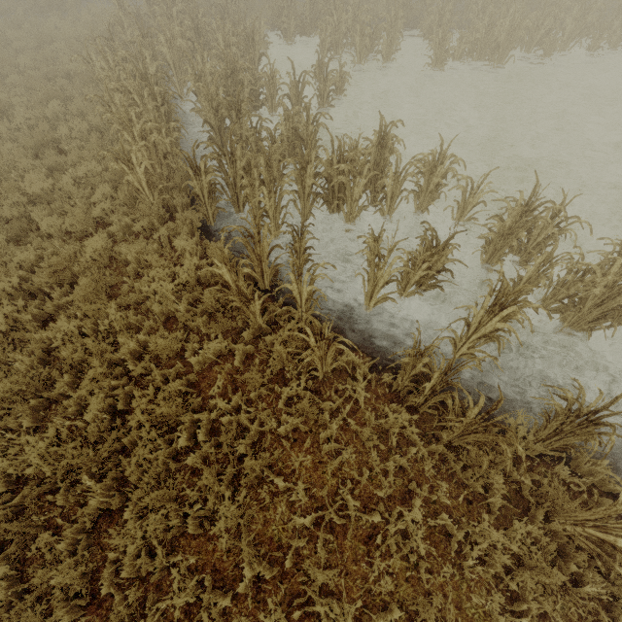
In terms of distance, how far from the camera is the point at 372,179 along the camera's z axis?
22.1ft

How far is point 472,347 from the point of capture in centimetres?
501

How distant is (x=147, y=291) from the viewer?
19.8 feet

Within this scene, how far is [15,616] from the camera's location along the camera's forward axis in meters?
3.44

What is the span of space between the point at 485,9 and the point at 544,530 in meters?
15.3

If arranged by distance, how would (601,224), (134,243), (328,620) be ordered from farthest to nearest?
(601,224)
(134,243)
(328,620)

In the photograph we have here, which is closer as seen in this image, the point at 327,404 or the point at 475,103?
the point at 327,404

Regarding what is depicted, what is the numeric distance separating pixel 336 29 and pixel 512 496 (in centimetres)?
1422

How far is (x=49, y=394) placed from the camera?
4.88 metres

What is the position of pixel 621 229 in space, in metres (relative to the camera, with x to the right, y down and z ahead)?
(7.24, -1.89, 7.25)

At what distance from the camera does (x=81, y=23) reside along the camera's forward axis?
1309cm

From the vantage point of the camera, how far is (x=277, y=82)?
29.0ft

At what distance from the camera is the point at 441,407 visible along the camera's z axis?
12.8 ft

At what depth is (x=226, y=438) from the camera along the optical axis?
4.34m

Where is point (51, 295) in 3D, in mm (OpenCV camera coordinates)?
(-4929, -287, 5918)

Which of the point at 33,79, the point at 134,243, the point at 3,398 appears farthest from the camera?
the point at 33,79

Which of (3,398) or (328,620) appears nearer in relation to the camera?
(328,620)

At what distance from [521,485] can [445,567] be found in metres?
1.48

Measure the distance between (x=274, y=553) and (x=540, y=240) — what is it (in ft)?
21.4

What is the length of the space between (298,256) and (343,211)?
1553mm

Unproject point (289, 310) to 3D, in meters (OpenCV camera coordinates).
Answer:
(-0.40, -0.01, 5.72)

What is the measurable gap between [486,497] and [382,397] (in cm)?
182

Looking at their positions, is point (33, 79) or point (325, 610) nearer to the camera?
point (325, 610)
